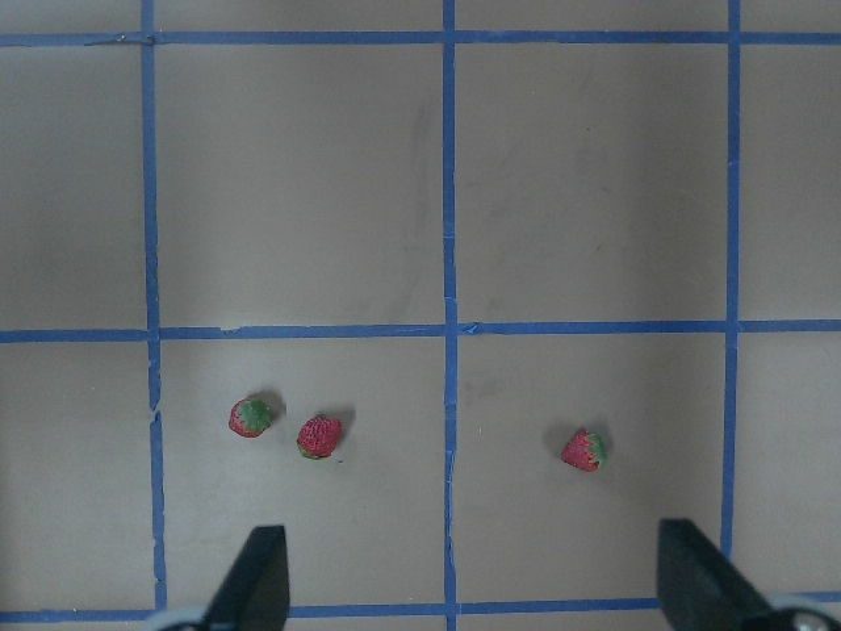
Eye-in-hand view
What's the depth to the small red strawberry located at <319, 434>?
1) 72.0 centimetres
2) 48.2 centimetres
2)
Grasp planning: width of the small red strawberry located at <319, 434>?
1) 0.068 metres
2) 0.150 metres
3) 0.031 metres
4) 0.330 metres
3)
